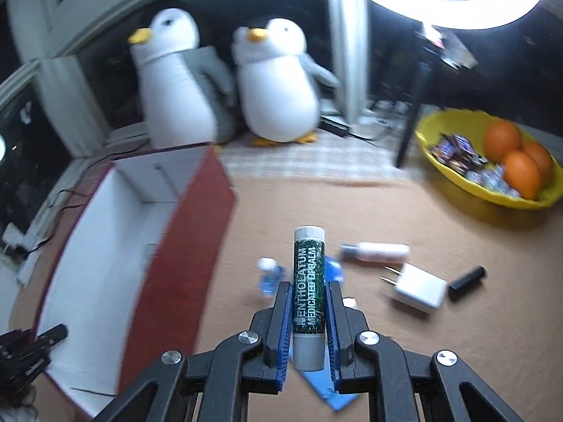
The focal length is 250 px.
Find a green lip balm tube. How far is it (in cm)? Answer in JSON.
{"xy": [308, 237], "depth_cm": 12.3}
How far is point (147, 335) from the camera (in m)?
0.158
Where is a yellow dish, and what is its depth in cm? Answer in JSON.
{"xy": [467, 123], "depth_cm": 35.5}
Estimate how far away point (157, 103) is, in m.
0.328
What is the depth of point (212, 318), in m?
0.248
